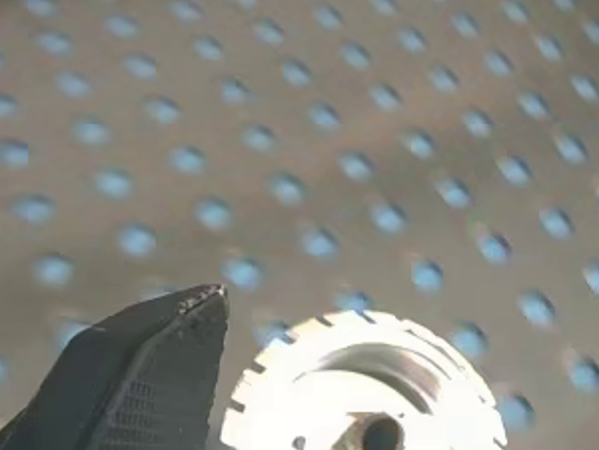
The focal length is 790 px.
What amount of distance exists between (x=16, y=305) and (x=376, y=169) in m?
0.091

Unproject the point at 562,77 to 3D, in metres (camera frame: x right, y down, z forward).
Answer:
(0.076, -0.043, 0.222)

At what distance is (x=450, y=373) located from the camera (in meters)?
0.150

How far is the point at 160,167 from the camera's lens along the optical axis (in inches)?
7.99

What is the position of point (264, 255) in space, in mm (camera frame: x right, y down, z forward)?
(-8, 7, 191)

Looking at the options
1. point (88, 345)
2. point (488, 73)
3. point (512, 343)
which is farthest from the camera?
point (488, 73)

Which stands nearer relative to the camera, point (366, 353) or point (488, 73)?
point (366, 353)

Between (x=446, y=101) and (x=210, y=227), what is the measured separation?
7.5 centimetres

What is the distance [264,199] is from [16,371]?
0.222 ft

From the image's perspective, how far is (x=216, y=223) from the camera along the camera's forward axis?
195mm

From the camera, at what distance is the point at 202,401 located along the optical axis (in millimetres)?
96

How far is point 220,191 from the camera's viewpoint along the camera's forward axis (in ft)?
0.656

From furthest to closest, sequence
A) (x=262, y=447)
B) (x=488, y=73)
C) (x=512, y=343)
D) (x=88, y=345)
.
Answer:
1. (x=488, y=73)
2. (x=512, y=343)
3. (x=262, y=447)
4. (x=88, y=345)

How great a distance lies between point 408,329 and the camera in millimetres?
155

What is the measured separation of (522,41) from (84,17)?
0.125m

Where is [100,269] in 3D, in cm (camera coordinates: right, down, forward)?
(-4.5, 1.0, 18.7)

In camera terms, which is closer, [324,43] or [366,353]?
[366,353]

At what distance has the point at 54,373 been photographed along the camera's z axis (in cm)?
7.8

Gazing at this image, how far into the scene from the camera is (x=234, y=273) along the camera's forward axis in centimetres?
18.8

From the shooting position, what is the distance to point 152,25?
228mm

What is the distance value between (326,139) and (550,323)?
75 millimetres

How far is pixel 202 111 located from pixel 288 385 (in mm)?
90
